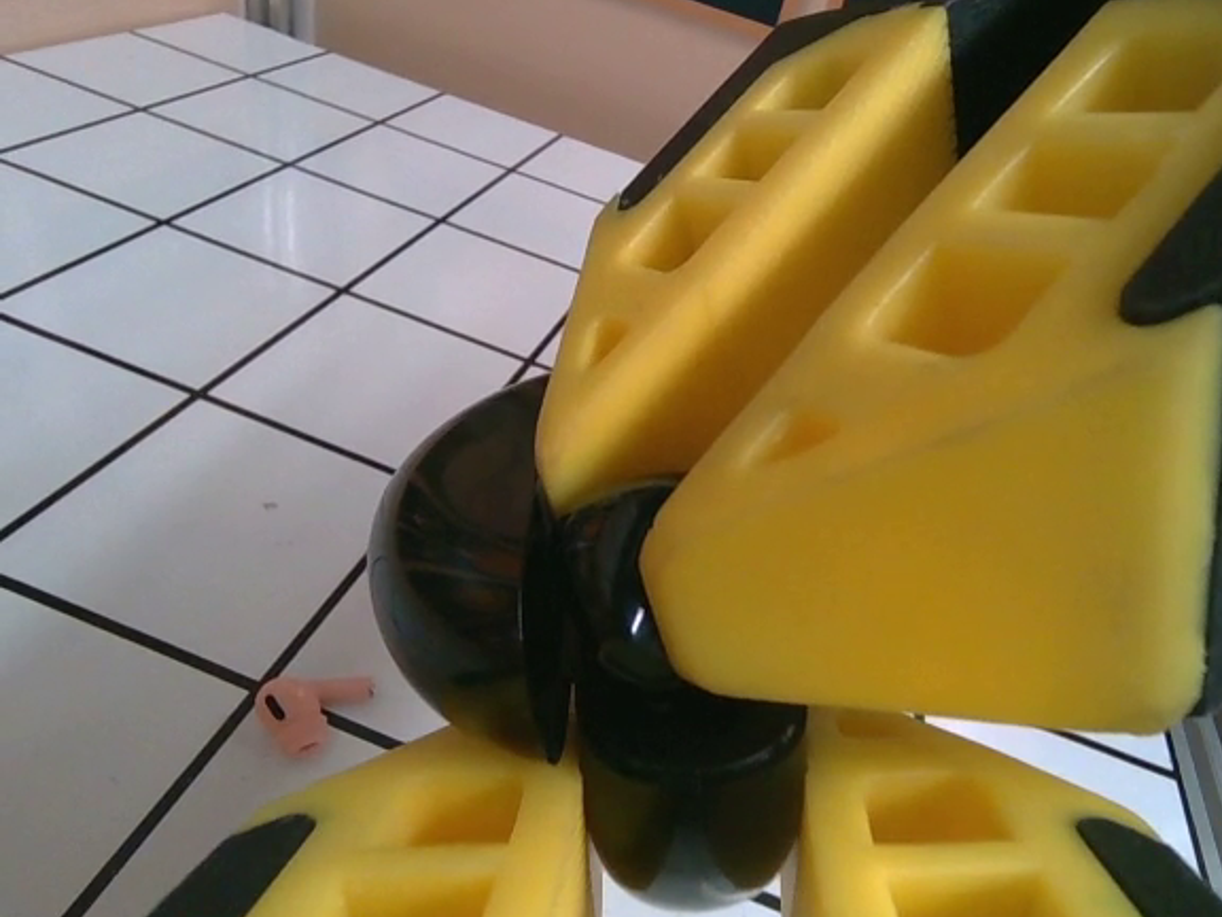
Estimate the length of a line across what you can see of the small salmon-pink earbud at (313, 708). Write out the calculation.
Actual size: about 1.9 cm
Opposite edges: (313, 680), (313, 750)
Size in pixels = 750 - 680 = 70 px
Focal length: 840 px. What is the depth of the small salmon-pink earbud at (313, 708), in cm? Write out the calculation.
Depth = focal length * actual size / size in pixels = 840 * 1.9 / 70 = 22.8 cm
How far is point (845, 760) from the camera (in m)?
0.070
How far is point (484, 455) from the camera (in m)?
0.074
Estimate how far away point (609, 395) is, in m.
0.072
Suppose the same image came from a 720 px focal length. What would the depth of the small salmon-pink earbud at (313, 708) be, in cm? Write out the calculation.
Depth = focal length * actual size / size in pixels = 720 * 1.9 / 70 = 19.5 cm
